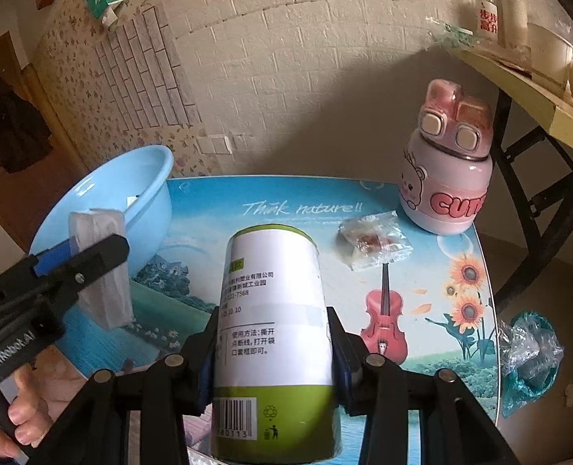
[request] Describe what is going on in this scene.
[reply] A black gripper is holding a bottle with a white and green label above a table printed with a colorful picture. Around it are a light blue bin, a pink container with a cartoon face, and a small clear plastic packet. A brick-patterned wall stands behind the table, and part of a wooden shelf with black metal supports is on the right.
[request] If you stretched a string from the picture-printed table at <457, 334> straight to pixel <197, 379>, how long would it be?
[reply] 21.5 centimeters.
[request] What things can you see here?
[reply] I can see a labeled bottle, a black gripper, a picture-printed table, a light blue bin, a pink container, a clear plastic packet, a wooden shelf, a green-lined bin and part of a person's hand.
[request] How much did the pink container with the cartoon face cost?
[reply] I can't tell its price from the photo.
